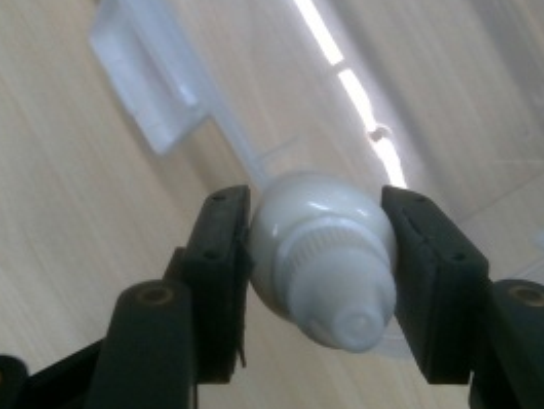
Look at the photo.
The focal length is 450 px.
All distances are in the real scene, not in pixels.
So how far is the spot at pixel <284, 272> from the spot at pixel <497, 401>? Reply in plain English.

A string stretched from the spot at pixel <284, 272> to the spot at pixel <497, 401> would measure 0.04 m.

What's the camera-distance offset of the spot at pixel <417, 118> beyond the small white bottle seen at <321, 253>? Reply in plain English.

Relative to the camera, the spot at pixel <417, 118> is deeper than the small white bottle seen at <321, 253> by 0.19 m.

Give me the depth of the spot at pixel <497, 401>. Reply in plain English.

The spot at pixel <497, 401> sits 0.07 m from the camera.

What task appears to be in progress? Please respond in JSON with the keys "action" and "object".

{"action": "gripping", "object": "white bottle"}

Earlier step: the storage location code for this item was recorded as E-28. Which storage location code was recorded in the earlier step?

Storage location E-28

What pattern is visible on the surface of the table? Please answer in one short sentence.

The table surface has a light wood-grain pattern.

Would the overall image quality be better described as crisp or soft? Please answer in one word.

Soft

Tell which is farther away: the spot at pixel <329, 321> or the spot at pixel <428, 397>. Reply in plain English.

Between the spot at pixel <329, 321> and the spot at pixel <428, 397>, the greater distance from the camera belongs to the spot at pixel <428, 397>.

